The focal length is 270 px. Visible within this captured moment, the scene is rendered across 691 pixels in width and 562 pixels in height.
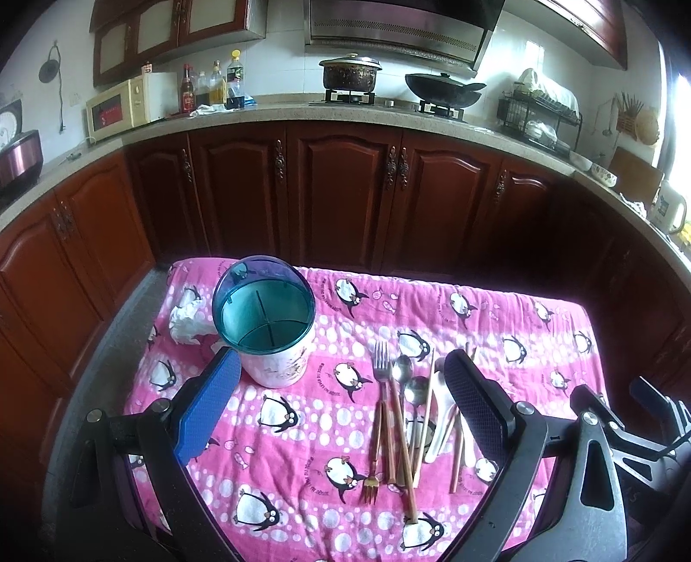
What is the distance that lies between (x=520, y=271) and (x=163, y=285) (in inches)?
73.19

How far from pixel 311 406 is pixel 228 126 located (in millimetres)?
941

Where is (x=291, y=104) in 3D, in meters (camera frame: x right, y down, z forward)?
(-0.185, -0.659, 0.815)

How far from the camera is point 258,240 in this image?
112.1cm

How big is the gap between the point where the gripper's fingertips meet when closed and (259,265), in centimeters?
23.3

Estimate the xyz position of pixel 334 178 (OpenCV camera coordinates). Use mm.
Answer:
(-25, -380, 923)

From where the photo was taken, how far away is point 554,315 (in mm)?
405

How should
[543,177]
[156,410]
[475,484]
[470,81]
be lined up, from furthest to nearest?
[470,81] → [543,177] → [475,484] → [156,410]

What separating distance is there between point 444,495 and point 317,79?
159.8cm

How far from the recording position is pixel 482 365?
37.6 centimetres

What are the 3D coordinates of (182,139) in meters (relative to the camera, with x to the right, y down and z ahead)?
(-0.624, -0.561, 0.798)

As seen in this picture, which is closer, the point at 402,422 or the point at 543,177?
the point at 402,422

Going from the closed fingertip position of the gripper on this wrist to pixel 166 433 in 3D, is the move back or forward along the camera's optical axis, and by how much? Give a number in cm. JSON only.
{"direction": "back", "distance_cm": 7.2}

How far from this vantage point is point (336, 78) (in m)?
0.82

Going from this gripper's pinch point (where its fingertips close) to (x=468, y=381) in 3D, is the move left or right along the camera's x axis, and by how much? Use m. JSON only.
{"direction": "right", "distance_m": 0.051}

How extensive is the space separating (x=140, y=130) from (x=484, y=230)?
158.4cm

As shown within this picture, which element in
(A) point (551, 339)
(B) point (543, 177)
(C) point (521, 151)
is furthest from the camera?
(B) point (543, 177)

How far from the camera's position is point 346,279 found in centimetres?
43.8

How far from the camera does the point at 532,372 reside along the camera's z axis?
14.07 inches

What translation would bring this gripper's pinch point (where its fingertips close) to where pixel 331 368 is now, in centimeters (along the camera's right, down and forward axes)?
(-1.4, 8.9, 24.1)

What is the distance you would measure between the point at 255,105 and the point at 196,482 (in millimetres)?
1267

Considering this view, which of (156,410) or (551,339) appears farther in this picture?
(551,339)

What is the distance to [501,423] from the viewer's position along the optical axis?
65 mm

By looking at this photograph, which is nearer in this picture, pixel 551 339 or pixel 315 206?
pixel 551 339

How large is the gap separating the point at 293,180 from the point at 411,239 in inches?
20.84

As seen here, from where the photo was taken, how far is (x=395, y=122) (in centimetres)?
75.3

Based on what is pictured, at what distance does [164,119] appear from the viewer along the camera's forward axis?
0.91 m
